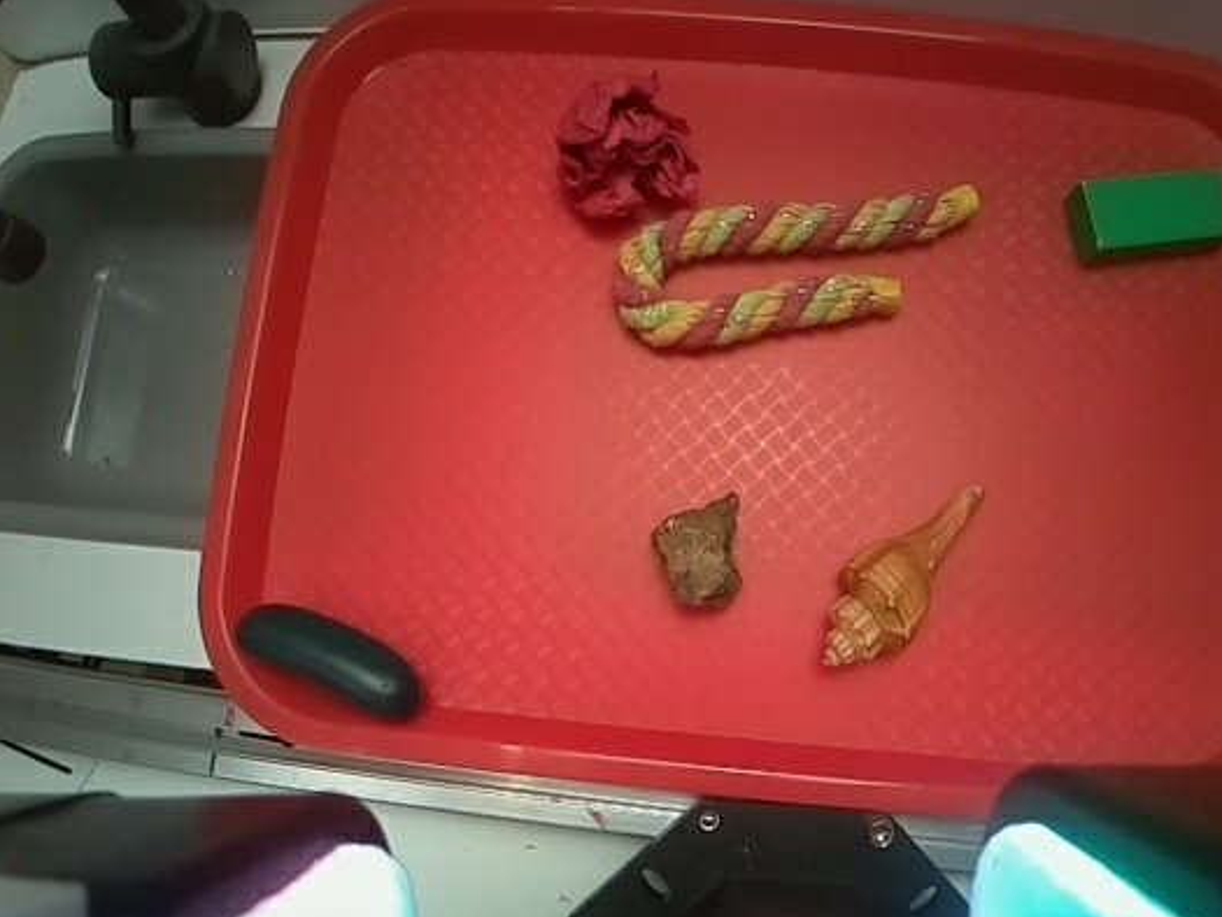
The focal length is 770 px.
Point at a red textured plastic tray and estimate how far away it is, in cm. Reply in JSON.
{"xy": [475, 531], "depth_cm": 28.4}
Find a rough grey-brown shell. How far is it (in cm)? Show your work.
Position in the image: (701, 552)
Edge pixels: (695, 509), (698, 609)
Apparent size = sqrt((698 - 695)**2 + (609 - 509)**2) = 100 px
Real size ~ 3.5 cm
Distance from the camera = focal length * real size / apparent size = 770 * 3.5 / 100 = 26.9 cm
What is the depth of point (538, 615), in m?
0.28
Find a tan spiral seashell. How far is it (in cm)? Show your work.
Position in the image: (897, 580)
Edge pixels: (858, 555), (929, 589)
Apparent size = sqrt((929 - 858)**2 + (589 - 555)**2) = 79 px
Real size ~ 2.7 cm
Distance from the camera = focal length * real size / apparent size = 770 * 2.7 / 79 = 26.3 cm
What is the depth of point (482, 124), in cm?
29.9
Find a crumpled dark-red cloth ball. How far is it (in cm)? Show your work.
Position in the image: (629, 147)
Edge pixels: (556, 162), (689, 136)
Apparent size = sqrt((689 - 556)**2 + (162 - 136)**2) = 136 px
Real size ~ 5.1 cm
Distance from the camera = focal length * real size / apparent size = 770 * 5.1 / 136 = 28.9 cm
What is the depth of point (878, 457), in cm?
27.9
